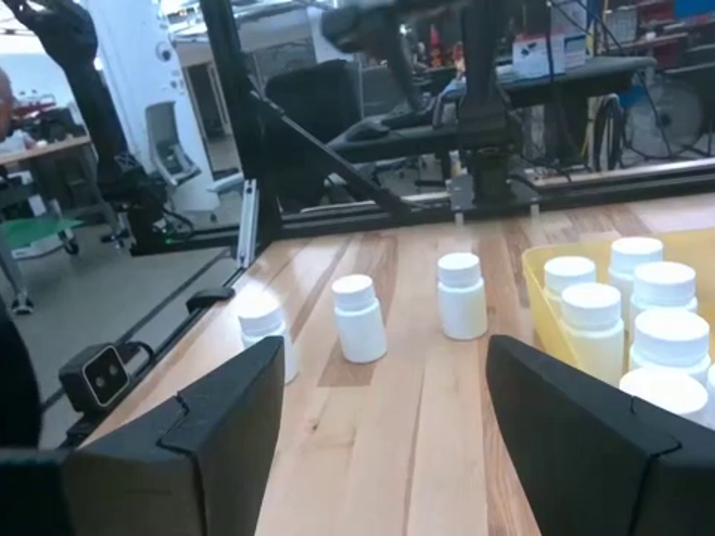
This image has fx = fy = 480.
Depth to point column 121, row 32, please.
I'd say 347.8 centimetres.

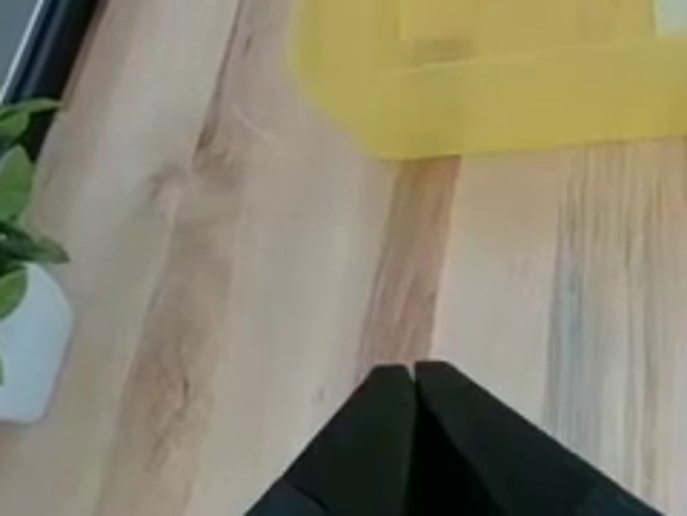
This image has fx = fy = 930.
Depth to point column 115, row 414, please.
I'd say 38.9 centimetres.

